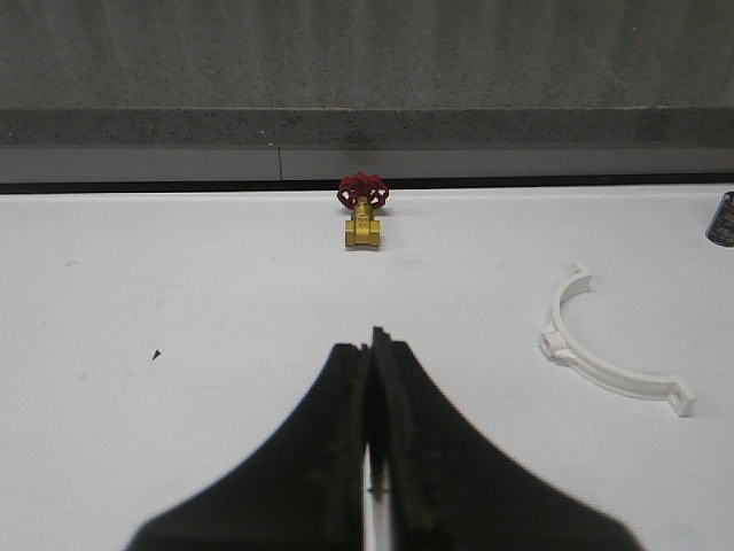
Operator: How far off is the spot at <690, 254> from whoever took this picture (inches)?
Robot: About 21.1 inches
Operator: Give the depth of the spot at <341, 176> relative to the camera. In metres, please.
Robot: About 0.626 metres
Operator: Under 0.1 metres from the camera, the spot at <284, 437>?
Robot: Yes
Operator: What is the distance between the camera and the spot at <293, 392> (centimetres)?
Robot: About 41.2 centimetres
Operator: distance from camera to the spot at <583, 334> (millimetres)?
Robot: About 461 millimetres
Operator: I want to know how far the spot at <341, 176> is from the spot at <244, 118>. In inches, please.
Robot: About 4.8 inches
